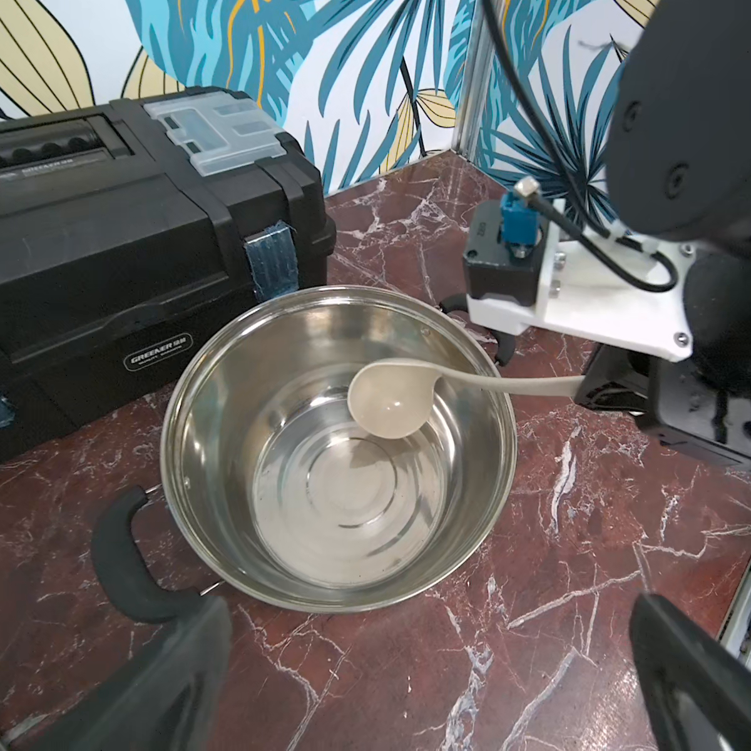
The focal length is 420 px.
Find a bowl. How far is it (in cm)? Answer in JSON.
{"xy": [331, 517], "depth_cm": 39.3}
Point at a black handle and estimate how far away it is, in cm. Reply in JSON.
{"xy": [151, 603], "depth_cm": 23.0}
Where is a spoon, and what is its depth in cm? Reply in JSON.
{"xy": [389, 400], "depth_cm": 41.5}
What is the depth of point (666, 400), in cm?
16.1
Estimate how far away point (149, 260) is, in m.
0.341
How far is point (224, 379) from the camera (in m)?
0.348
